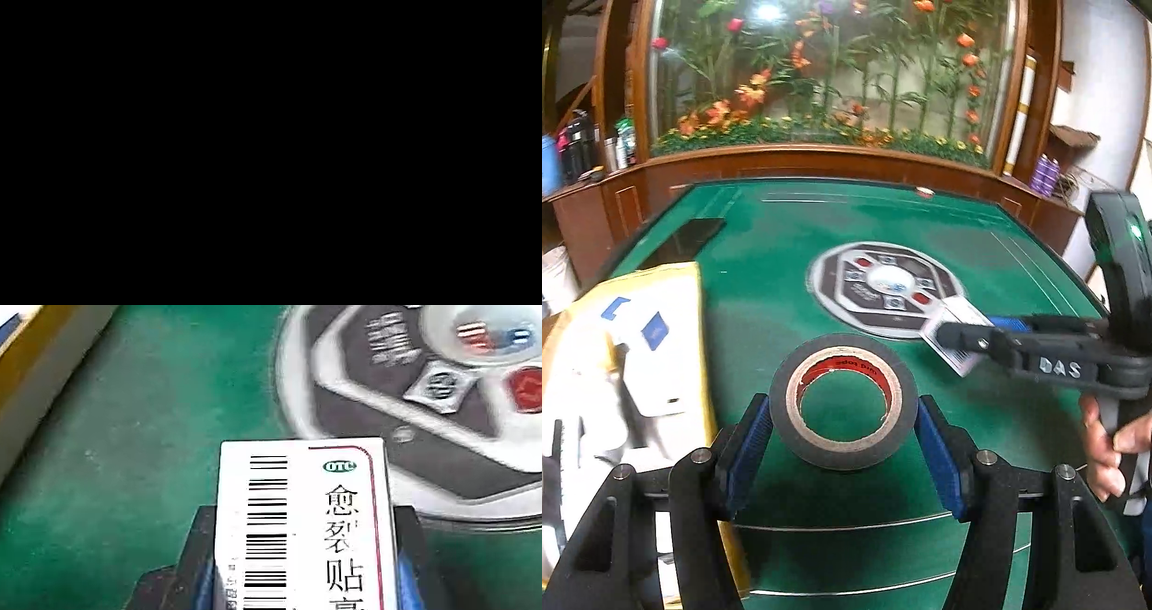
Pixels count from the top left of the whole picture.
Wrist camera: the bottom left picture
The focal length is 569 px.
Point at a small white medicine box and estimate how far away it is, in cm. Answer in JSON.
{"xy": [305, 552], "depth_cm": 10.3}
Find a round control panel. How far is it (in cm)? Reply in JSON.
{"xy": [498, 354], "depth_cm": 21.4}
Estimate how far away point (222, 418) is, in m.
0.239
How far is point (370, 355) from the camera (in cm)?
23.6
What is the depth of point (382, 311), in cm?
25.3
